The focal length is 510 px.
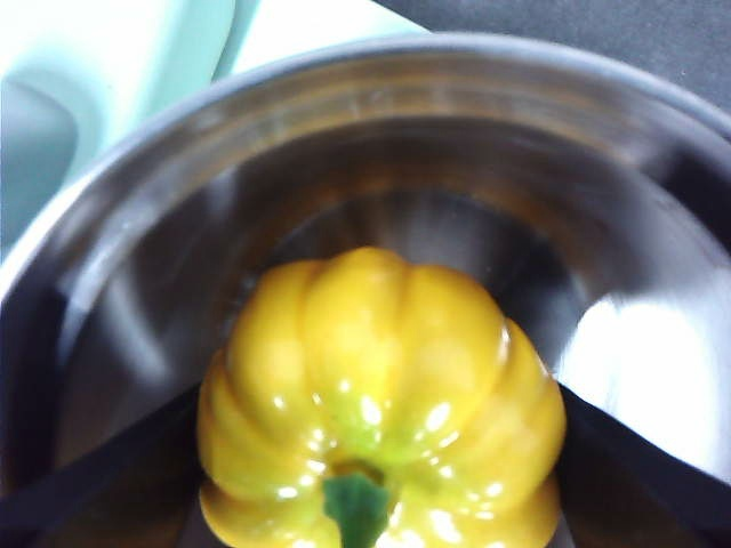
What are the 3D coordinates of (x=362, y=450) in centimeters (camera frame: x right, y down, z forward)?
(-0.2, 2.7, 7.9)

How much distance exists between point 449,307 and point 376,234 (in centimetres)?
6.9

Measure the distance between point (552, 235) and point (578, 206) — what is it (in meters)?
0.01

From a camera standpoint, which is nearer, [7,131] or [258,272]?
[7,131]

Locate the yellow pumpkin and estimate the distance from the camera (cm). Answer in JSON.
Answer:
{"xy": [377, 365], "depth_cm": 8.0}

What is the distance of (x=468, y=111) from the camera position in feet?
0.39

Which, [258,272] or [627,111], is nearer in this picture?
[627,111]

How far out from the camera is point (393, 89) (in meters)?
0.11

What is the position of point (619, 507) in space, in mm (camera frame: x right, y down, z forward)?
(39, 38, 83)

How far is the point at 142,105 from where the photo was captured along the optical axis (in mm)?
124

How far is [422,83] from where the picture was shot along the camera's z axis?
0.360 feet

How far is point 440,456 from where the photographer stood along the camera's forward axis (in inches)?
3.16

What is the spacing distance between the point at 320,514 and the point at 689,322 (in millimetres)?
102

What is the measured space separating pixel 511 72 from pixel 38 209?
0.11m

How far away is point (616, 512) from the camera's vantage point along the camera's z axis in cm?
8.5

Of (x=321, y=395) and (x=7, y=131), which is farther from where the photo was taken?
(x=7, y=131)

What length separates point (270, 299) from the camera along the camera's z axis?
0.297ft

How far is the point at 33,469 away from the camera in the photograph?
0.10m
